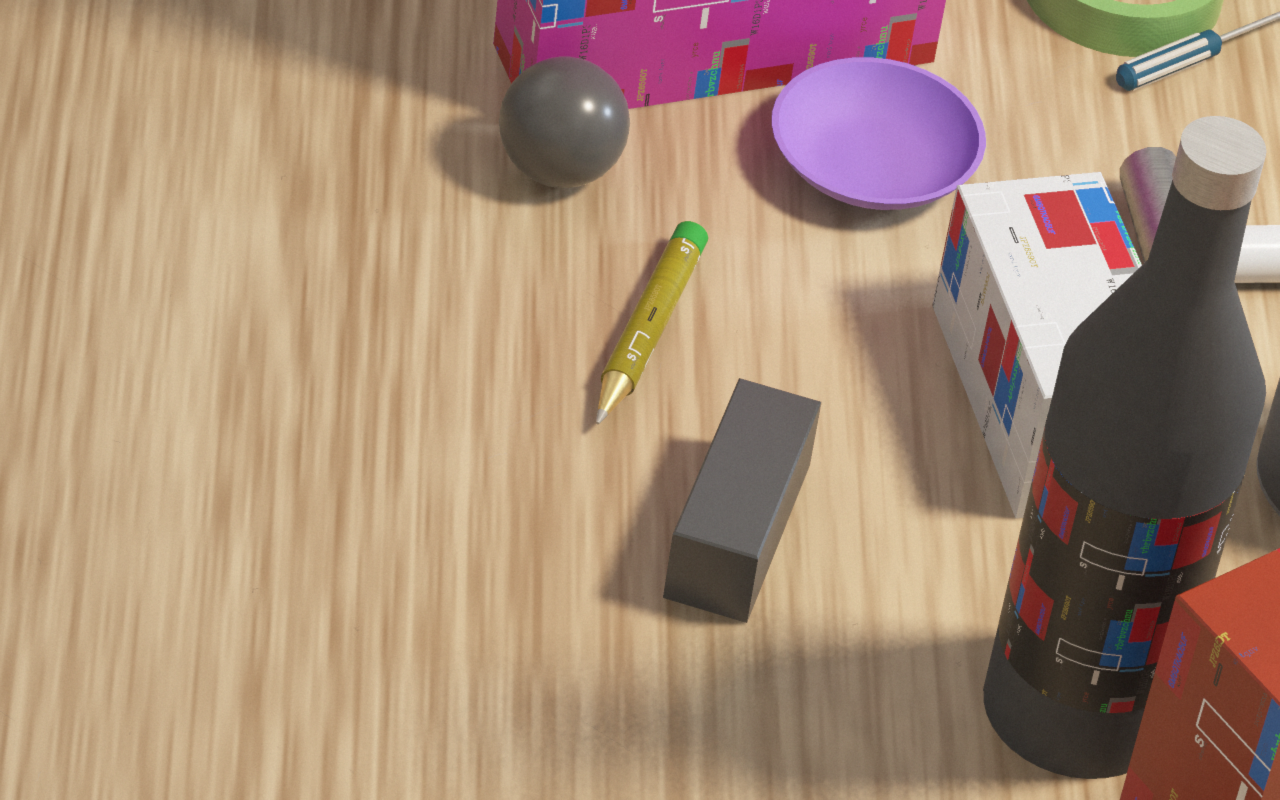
Identify the one closer to the camera: the ball located at <564, 122> or the bottle located at <1133, 474>.
bottle
The point at <1200, 535> or the bowl located at <878, 132>, which one's closer?
point at <1200, 535>
Give me the range from the camera to the point at <584, 790>. Use meters. Roughly is fine. Just the number.
1.7
What's the as-the-crow-flies distance from the point at <967, 342> to the point at <572, 43> (meters)? Roughly is fine. Just the number.
0.2
Determine whether the point at <509, 65> or the point at <625, 791> is closer to the camera.
point at <625, 791>
What is the Euclidean distance between the block located at <741, 500> and the bowl located at <878, 132> (meters)? Roughly is fine. Just the number.
0.3
Measure the straight-line distance from the bottle located at <1133, 474> to the ball located at <564, 122>. Use meters. Roughly is fine. Just the number.
0.4
